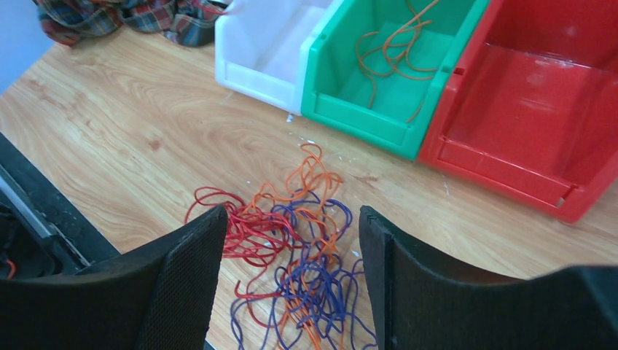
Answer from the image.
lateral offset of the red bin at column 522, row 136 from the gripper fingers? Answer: 202 mm right
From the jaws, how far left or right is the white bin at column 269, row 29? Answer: 41 mm left
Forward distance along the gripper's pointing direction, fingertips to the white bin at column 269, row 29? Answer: 308 mm
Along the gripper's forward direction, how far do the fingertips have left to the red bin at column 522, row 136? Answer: 127 mm
